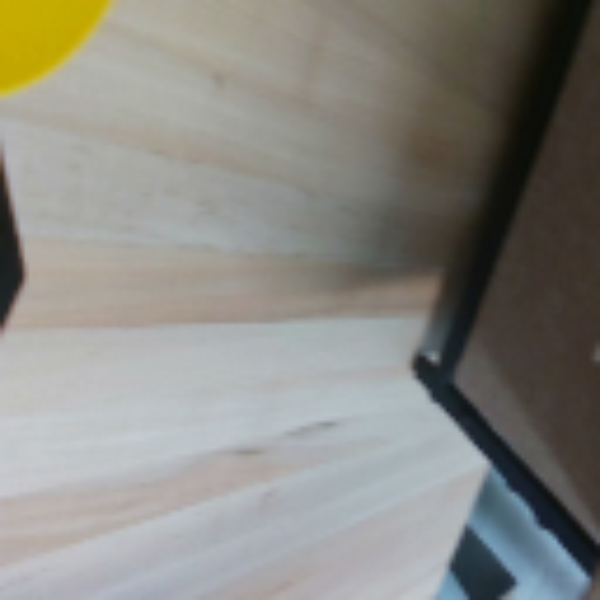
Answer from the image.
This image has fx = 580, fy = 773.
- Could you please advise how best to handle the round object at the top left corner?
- Grip it gently by its edge.
- How much distance separates the camera from the yellow bowl at 35,35? Reply in plain English.
- Close to 7.8in.
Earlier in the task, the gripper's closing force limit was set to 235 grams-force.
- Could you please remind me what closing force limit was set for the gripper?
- 235 grams-force
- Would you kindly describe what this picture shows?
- A pale wooden surface with part of a round yellow object at the top left and a brown panel with black edges on the right.
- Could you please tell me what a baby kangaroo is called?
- A baby kangaroo is called a joey.
- Is the wooden table at 236,353 nearer the camera than the spot at 185,236 is? Return a boolean.
- False
- what is distance of the spot at 142,185 to the camera
Reply in plain English.
- The depth is 11.1in.
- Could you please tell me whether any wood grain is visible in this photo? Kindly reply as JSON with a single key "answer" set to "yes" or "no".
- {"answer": "yes"}
